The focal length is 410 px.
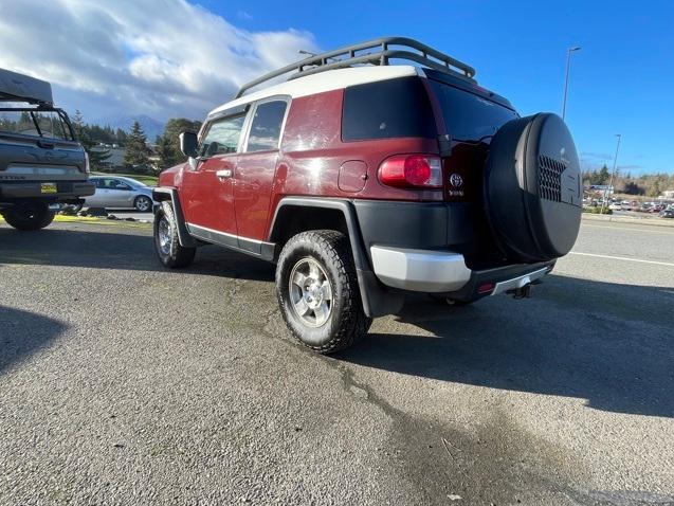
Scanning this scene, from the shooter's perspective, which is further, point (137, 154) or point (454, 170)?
point (137, 154)

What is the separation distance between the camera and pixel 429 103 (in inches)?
100

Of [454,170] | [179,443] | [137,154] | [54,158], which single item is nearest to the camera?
[179,443]

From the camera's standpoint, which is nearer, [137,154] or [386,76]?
[386,76]

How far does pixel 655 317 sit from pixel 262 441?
436 centimetres

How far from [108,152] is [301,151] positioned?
72897 millimetres

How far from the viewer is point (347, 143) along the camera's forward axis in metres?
2.77

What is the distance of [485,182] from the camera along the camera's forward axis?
8.67ft

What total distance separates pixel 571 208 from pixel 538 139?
0.62 m

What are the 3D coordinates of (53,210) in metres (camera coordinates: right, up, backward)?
(-5.13, 0.78, -7.48)

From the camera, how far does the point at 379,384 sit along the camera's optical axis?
2.68 metres

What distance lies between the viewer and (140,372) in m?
2.71

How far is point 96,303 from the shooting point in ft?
13.1

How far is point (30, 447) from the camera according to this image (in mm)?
1950

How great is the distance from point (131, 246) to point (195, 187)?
9.69 feet

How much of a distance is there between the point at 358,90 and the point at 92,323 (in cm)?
287

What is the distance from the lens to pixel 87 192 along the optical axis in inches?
291

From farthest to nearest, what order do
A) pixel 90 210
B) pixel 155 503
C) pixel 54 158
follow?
pixel 90 210, pixel 54 158, pixel 155 503

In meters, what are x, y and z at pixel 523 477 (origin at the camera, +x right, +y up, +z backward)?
(0.86, -1.04, -1.91)

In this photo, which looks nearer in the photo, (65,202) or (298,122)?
(298,122)

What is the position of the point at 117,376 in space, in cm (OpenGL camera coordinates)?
(-140, -79, -264)

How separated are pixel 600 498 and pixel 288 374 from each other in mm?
1782

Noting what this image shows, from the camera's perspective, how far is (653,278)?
6.14 meters
